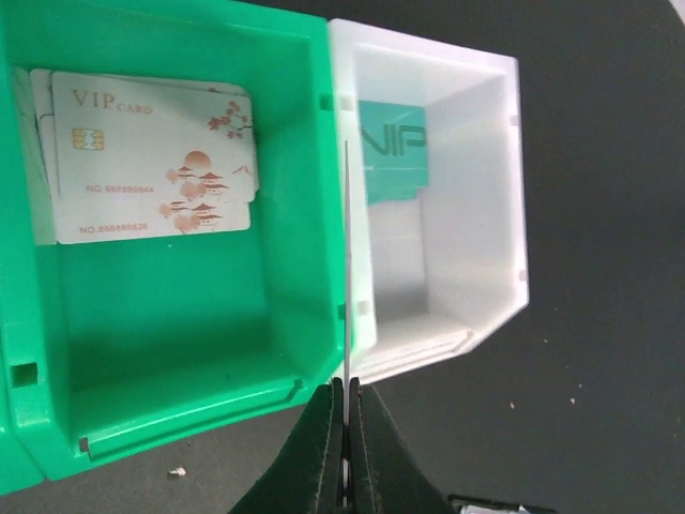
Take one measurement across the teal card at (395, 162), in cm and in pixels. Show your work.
True size ≈ 6.2 cm
Edges: (391, 104), (399, 200)
Size in the image = √((399 − 391)² + (200 − 104)²) = 96 px
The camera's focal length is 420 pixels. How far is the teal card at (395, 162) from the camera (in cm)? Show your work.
Depth = focal length × true size / size in the image = 420 × 6.2 / 96 = 27.1 cm
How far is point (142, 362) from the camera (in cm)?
21.0
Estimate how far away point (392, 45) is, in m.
0.190
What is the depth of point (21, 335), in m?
0.123
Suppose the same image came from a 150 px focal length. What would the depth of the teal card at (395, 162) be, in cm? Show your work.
Depth = focal length × true size / size in the image = 150 × 6.2 / 96 = 9.7 cm
